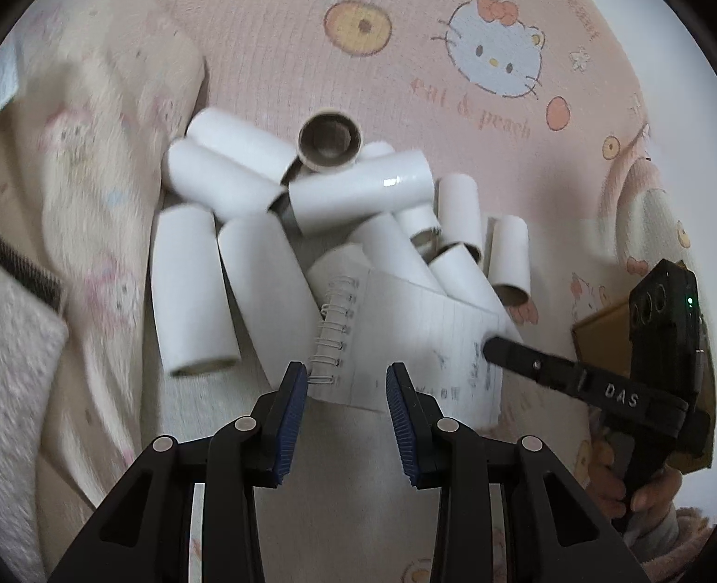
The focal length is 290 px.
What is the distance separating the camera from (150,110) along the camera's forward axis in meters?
0.124

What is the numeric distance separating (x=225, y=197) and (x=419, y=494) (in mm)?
248

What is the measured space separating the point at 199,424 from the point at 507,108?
458mm

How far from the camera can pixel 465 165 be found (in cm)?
31.3

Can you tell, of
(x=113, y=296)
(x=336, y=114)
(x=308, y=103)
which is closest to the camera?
(x=113, y=296)

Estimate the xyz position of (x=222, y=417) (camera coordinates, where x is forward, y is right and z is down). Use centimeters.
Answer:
(14.4, -8.0, 7.4)

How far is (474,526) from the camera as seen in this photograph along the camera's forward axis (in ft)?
0.132

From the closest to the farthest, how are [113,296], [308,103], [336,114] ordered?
[113,296] < [336,114] < [308,103]

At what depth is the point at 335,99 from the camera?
0.739 ft

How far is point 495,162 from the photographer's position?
1.064 feet

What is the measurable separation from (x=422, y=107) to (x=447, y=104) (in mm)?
34

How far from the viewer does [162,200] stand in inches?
6.33

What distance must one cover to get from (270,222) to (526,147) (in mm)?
377

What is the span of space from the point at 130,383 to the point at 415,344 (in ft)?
0.513

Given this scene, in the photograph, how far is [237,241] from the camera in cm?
15.3

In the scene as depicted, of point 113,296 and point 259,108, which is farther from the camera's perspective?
point 259,108

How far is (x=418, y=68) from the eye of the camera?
0.227m

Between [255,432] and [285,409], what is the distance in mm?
14

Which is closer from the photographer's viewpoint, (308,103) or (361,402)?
(361,402)

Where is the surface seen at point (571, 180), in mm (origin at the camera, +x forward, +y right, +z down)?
(378, 380, -200)

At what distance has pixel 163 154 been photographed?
148mm

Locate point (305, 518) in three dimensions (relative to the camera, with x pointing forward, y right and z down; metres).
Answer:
(0.142, -0.034, 0.148)

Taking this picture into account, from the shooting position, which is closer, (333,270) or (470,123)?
(333,270)
